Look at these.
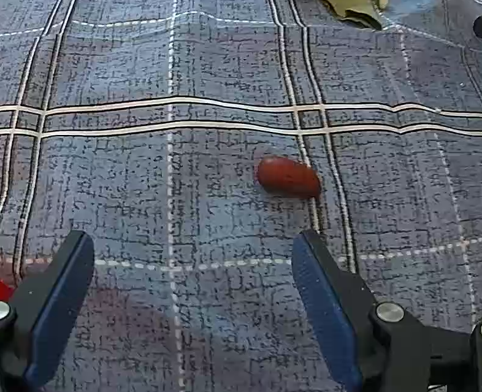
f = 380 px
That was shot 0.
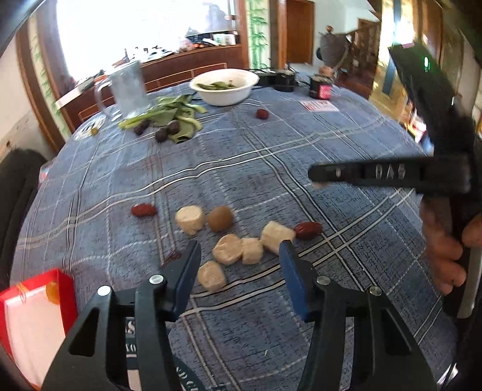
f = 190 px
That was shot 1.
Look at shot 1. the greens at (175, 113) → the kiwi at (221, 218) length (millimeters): 268
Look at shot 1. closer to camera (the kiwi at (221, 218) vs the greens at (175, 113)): kiwi
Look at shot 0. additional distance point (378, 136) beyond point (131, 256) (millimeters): 42
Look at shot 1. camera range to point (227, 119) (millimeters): 311
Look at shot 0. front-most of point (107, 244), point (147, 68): point (107, 244)
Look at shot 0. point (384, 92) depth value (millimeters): 214
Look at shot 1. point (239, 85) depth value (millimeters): 376
